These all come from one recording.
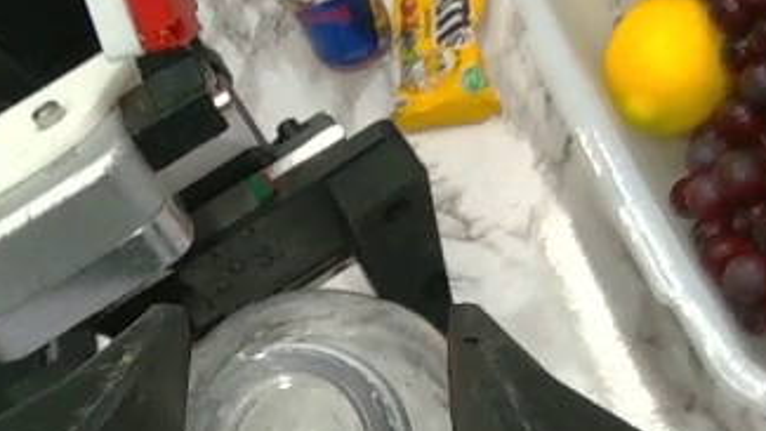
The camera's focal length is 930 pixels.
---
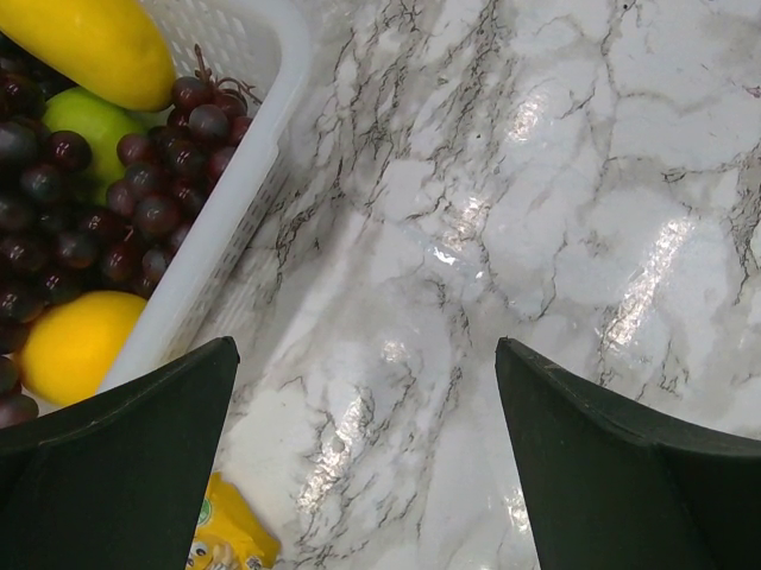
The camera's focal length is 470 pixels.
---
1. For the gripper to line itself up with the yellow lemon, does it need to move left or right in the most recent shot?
left
